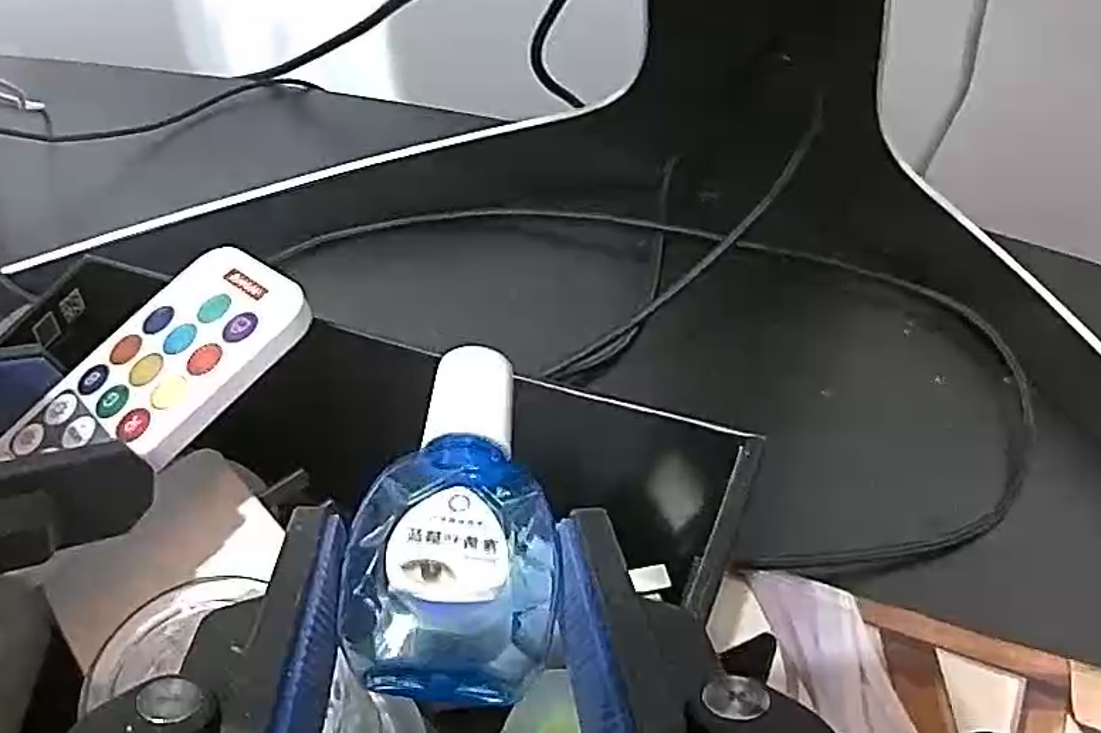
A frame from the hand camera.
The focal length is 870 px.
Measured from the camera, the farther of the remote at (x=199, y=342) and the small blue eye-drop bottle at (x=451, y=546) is the remote.
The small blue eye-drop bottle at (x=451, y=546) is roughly one inch across.
